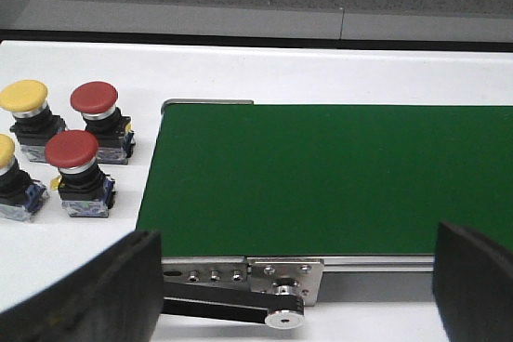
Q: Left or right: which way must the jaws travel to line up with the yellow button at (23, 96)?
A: Left
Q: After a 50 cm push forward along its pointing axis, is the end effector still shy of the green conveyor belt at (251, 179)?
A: No
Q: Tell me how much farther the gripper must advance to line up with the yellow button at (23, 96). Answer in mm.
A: 286 mm
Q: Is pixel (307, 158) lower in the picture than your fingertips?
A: No
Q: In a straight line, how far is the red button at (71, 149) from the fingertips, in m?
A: 0.293 m
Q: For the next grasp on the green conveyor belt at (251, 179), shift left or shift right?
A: Left
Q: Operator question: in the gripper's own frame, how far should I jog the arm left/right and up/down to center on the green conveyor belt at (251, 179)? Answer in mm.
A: Left 32 mm, down 69 mm
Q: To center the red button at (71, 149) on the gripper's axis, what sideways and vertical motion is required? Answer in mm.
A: Left 169 mm, down 48 mm
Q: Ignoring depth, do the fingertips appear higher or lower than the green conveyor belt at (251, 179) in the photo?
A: Lower
